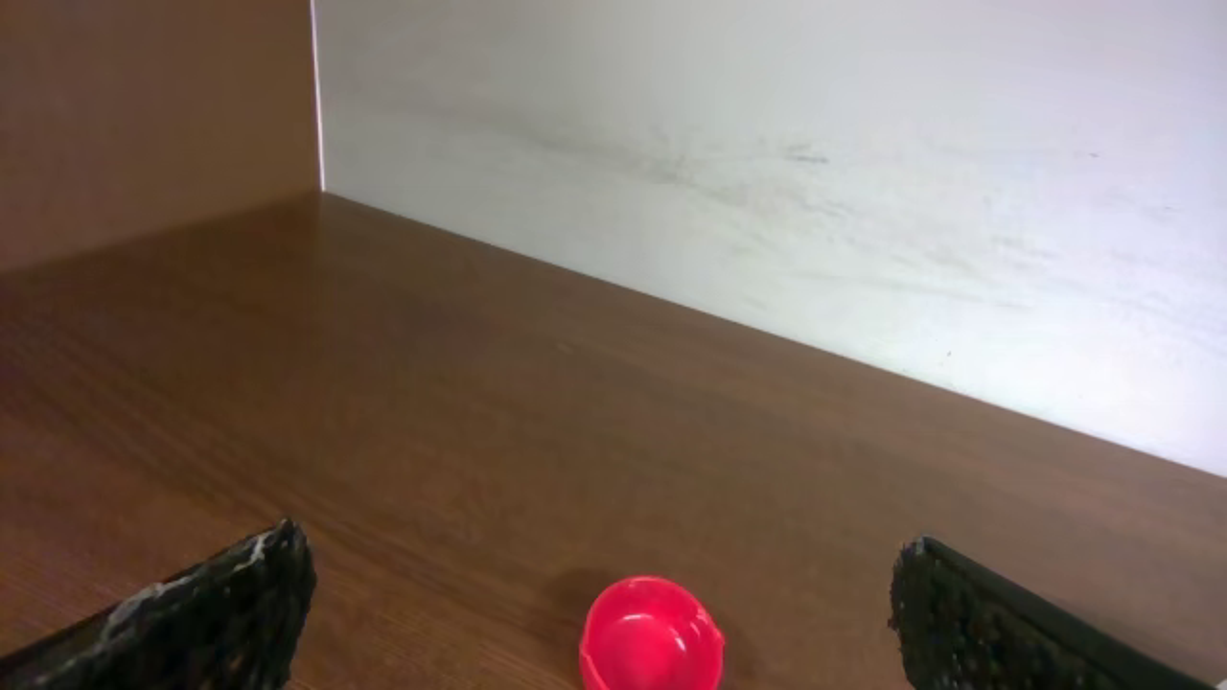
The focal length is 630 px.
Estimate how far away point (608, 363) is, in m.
0.51
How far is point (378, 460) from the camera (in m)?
0.36
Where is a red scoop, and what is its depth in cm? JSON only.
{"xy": [654, 643], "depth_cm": 27.8}
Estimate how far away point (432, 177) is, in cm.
67.7
